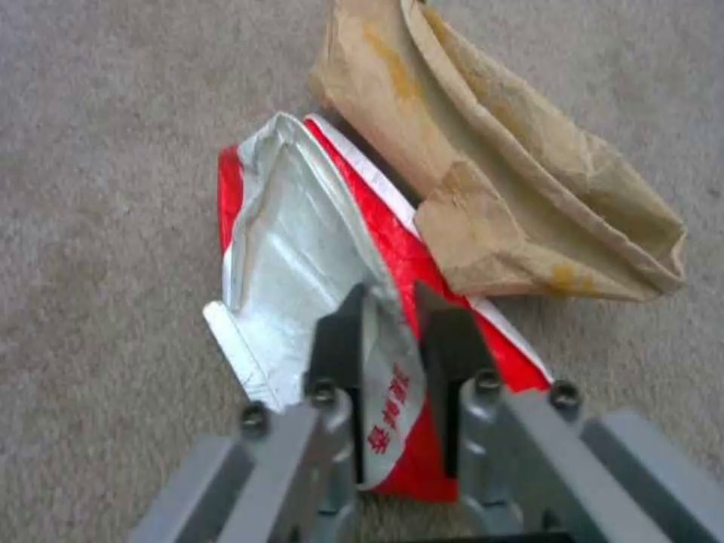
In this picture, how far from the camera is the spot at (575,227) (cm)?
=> 14.8 cm
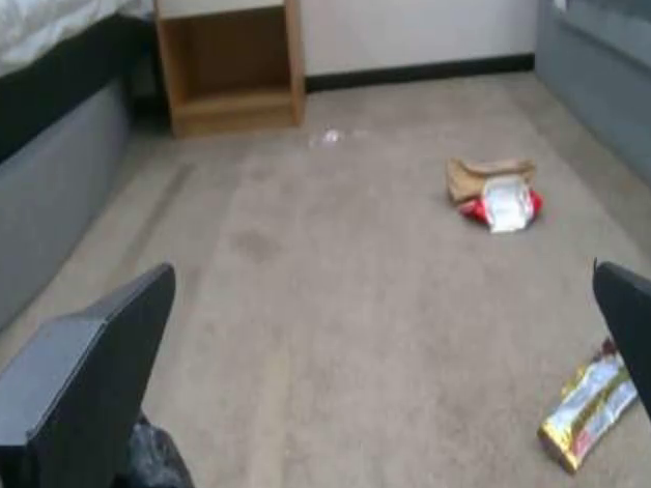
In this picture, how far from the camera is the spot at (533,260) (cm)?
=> 89.0 cm
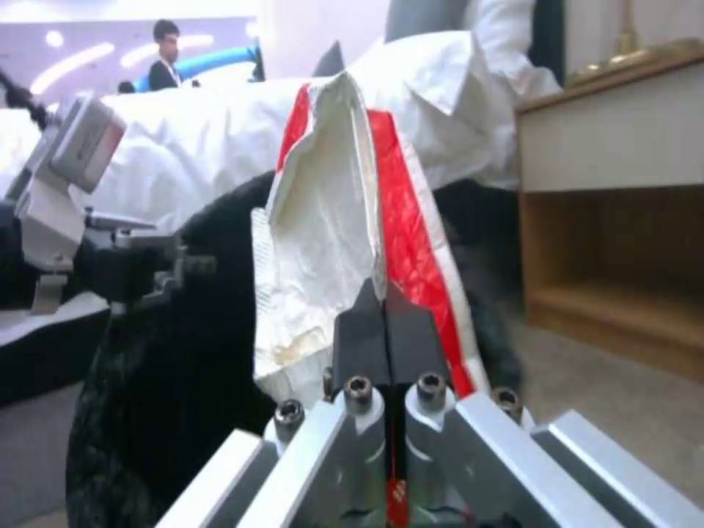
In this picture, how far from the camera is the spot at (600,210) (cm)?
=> 102.1 cm
